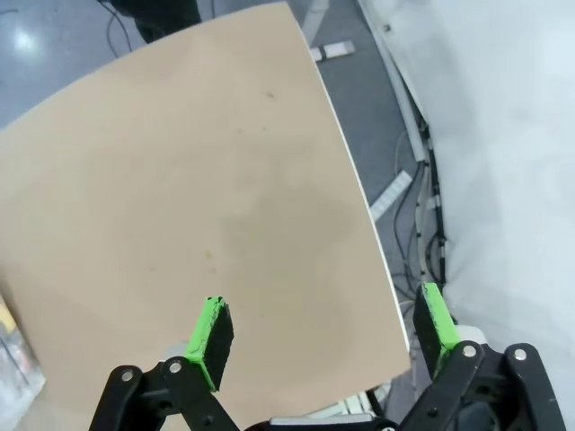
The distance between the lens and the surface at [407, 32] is 107cm.
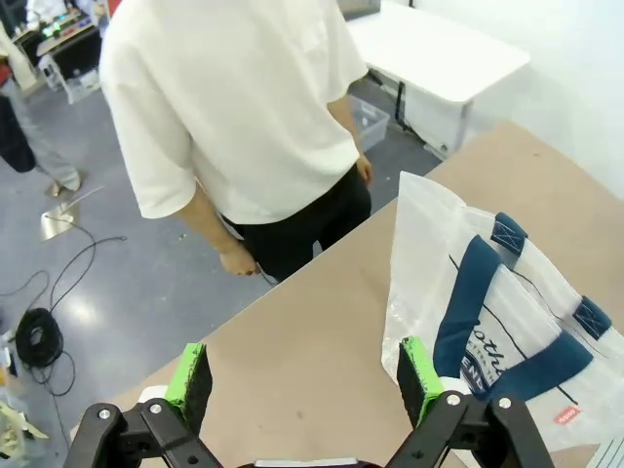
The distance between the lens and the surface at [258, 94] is 49cm.
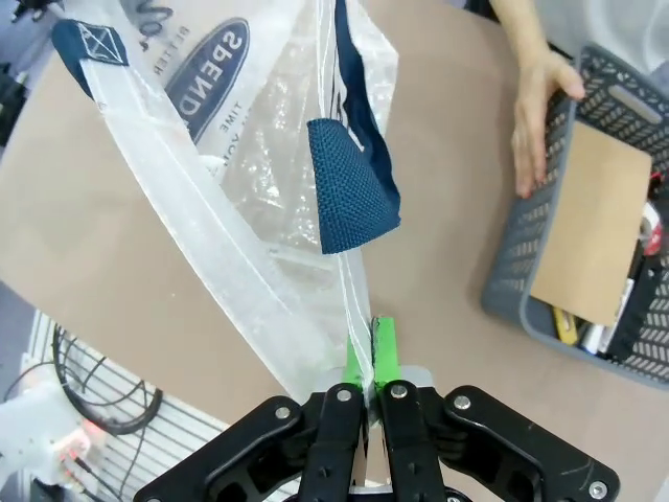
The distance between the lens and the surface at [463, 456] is 9cm.
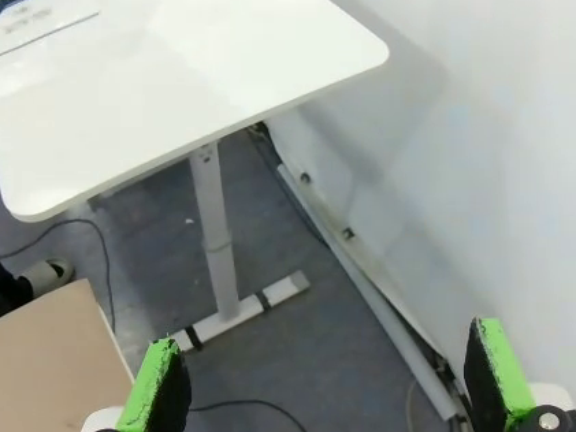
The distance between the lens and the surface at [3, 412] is 39cm.
